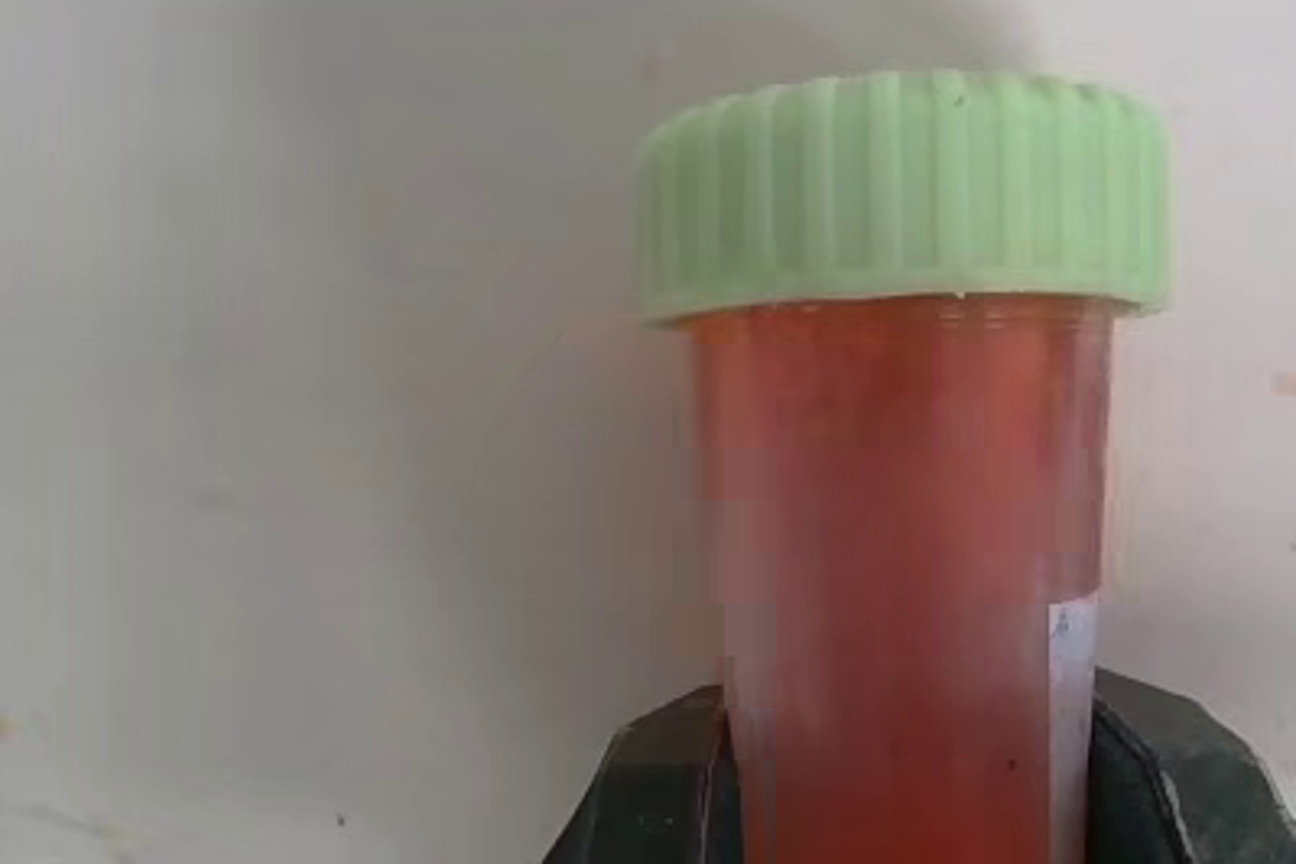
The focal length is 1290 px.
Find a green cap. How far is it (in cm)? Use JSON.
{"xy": [907, 193], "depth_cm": 7.1}
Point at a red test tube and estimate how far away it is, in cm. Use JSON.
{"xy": [907, 803], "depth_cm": 7.8}
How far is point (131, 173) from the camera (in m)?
0.097
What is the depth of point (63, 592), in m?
0.103
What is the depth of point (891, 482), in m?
0.076
